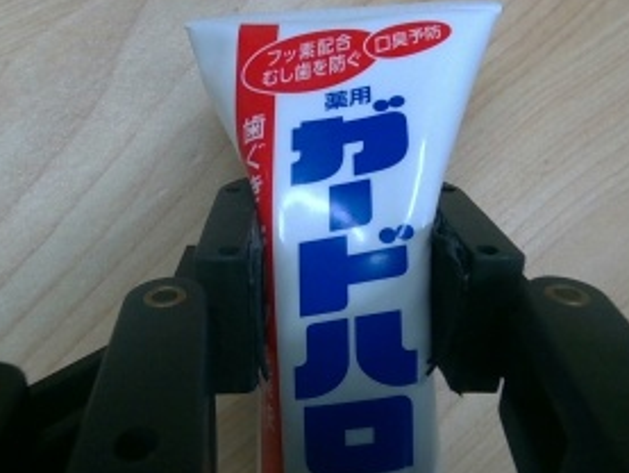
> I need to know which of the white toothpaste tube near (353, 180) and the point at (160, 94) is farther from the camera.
The point at (160, 94) is deeper.
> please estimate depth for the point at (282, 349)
Estimated at 85 millimeters.
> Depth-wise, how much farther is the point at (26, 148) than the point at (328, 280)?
Around 32 millimeters deeper.
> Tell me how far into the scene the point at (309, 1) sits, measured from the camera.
About 129 millimeters from the camera.
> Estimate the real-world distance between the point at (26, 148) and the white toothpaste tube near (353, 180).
Around 84 millimeters, point to point.
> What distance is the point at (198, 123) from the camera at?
123 millimeters.
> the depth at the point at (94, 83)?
120 millimeters.
